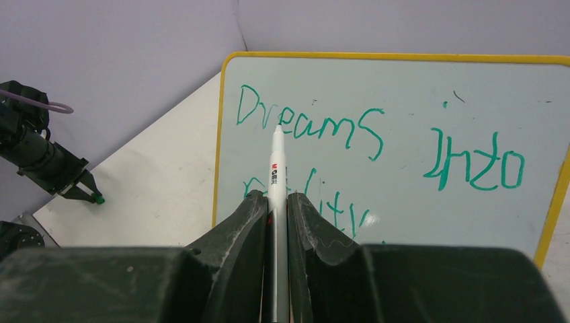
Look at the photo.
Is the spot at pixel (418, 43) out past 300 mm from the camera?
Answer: Yep.
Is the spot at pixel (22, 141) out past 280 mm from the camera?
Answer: Yep.
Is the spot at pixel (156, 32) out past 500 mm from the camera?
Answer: Yep.
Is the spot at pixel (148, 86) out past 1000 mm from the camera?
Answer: Nope.
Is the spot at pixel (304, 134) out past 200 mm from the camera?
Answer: Yep.
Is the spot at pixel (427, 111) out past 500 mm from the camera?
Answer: Nope.
